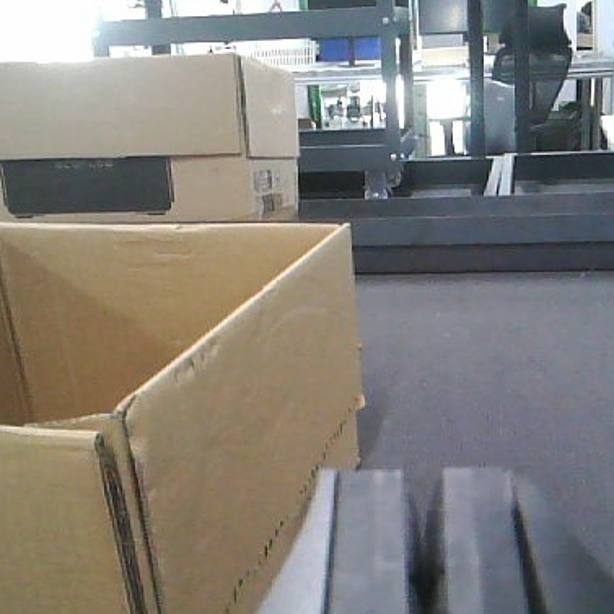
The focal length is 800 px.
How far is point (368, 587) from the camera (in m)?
0.08
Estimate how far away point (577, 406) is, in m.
0.72
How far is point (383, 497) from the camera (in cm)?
9.6
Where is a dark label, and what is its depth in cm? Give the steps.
Position in the image: (85, 186)
Opposite edges: (2, 188), (172, 184)
Size in pixels = √((172 − 2)² + (188 − 184)²) = 170 px
Physical size ≈ 25.0 cm
Distance = focal length × physical size ÷ size in pixels = 800 × 25.0 ÷ 170 = 117.6 cm
